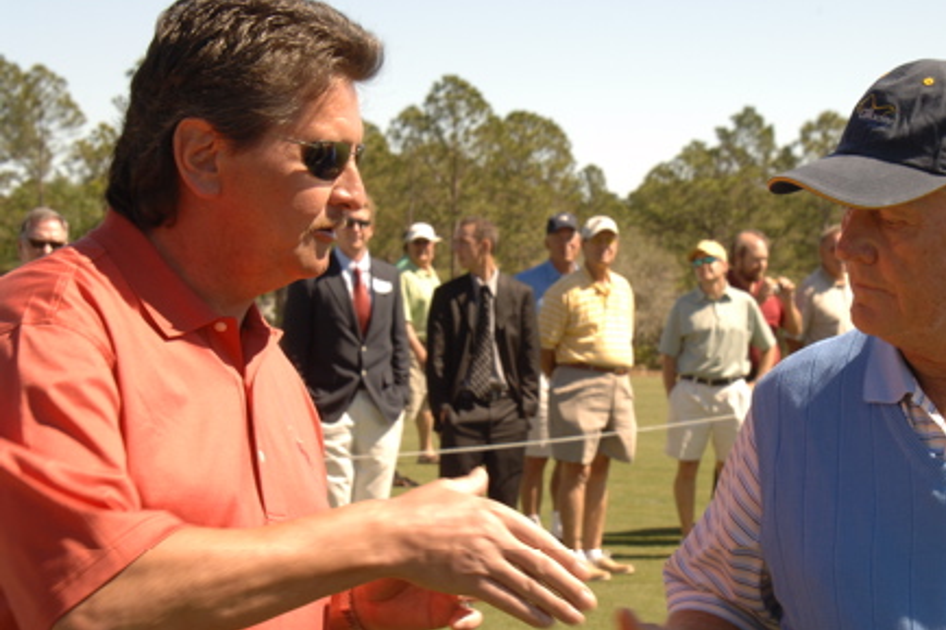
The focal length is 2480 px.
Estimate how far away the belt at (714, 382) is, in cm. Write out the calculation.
Edge pixels: (680, 378), (740, 380)
Real span ≈ 31.8 cm
Span in the image = √((740 - 680)² + (380 - 378)²) = 60 px
Depth = focal length · real span / span in the image = 2480 · 31.8 / 60 = 1314.4 cm
